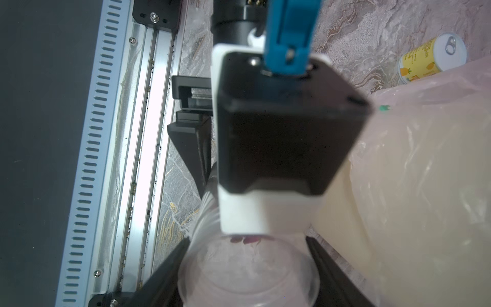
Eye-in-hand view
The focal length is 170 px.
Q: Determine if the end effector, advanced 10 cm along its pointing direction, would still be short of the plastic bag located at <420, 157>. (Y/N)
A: N
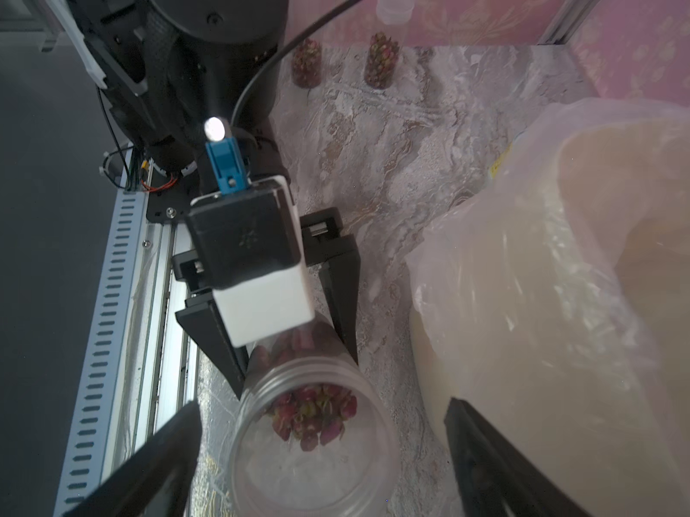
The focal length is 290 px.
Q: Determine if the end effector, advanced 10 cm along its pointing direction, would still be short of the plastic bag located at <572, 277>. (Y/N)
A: N
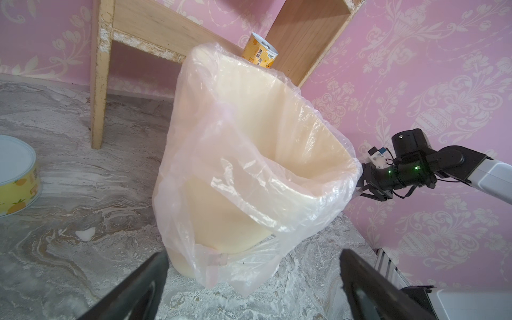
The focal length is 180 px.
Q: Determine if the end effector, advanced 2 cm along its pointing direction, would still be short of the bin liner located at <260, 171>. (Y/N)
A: Y
